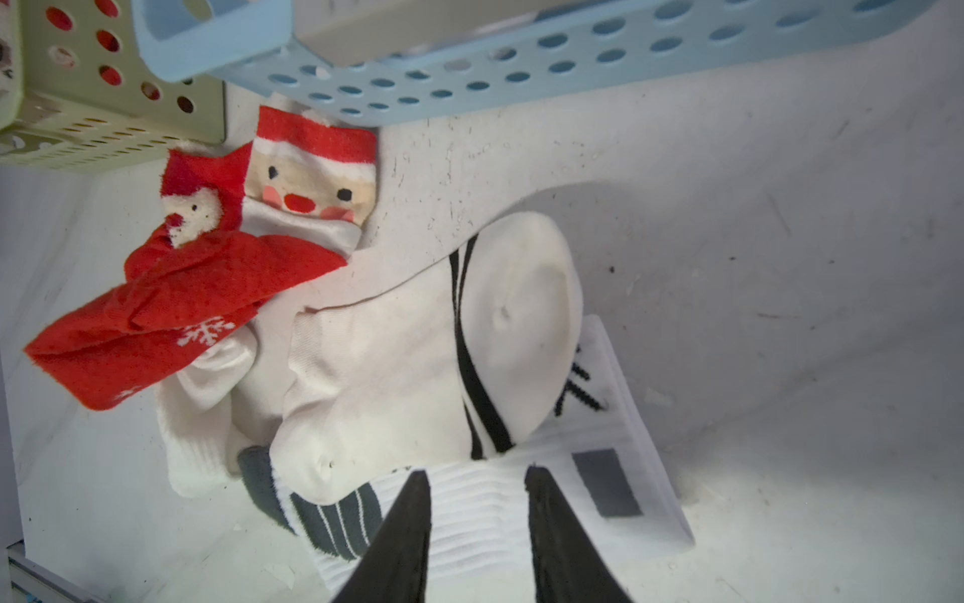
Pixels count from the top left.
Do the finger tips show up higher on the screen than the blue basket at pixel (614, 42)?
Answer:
no
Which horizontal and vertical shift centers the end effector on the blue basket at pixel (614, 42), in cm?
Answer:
right 3.8 centimetres, then up 10.5 centimetres
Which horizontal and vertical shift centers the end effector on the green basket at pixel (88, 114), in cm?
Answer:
left 18.8 centimetres, then up 8.8 centimetres
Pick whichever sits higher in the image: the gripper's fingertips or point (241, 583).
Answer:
the gripper's fingertips
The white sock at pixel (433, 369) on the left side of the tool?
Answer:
yes
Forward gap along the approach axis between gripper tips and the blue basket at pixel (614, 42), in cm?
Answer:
5.3 centimetres
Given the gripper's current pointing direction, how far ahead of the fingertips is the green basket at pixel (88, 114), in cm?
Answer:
11.7 centimetres
